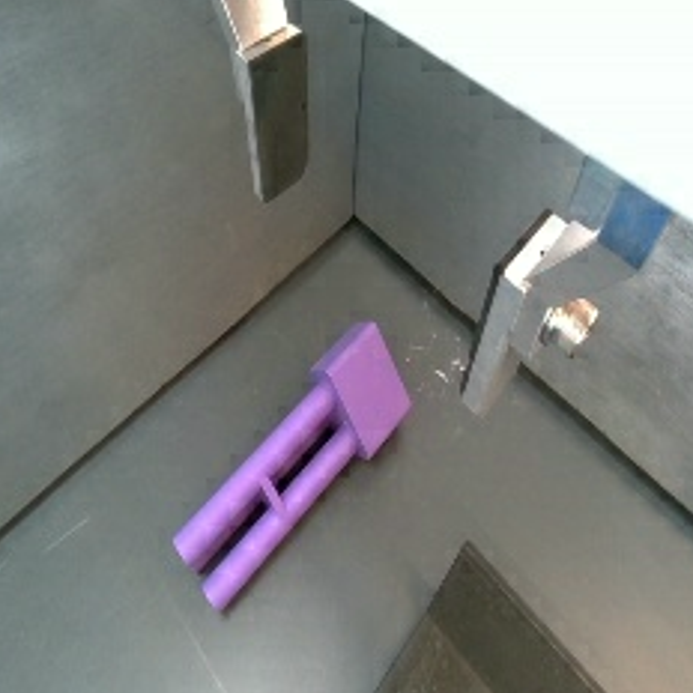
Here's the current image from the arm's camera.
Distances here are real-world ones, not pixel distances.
**Estimate the distance that separates point (664, 569) and point (10, 598).**
~0.393 m

**So how far away from us is point (530, 294) in this picture?**
~0.108 m

**what is distance between point (315, 156) and point (327, 530)**
~0.226 m

**Point (315, 156) or point (327, 530), farther from camera?**
point (315, 156)

**Where along the depth axis is point (667, 494), counting from the camera?**
~0.302 m

**Estimate depth: point (10, 598).**
~0.270 m

**What is the depth value of point (664, 569)?**
~0.280 m

